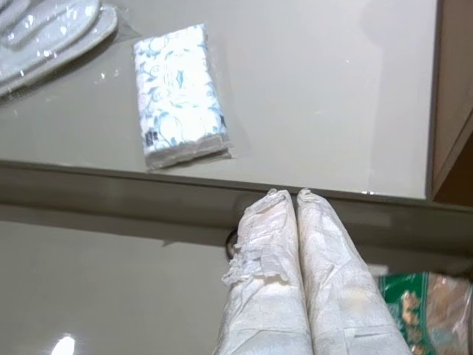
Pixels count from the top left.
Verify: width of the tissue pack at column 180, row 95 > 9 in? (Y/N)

N

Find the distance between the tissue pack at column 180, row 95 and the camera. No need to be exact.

54 cm from the camera.

